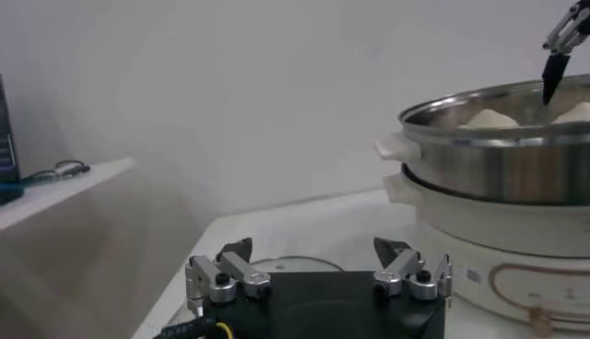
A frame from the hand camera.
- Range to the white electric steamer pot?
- Roughly 27.8 centimeters.
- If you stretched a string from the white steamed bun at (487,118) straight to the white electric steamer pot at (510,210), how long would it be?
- Roughly 19.6 centimeters.
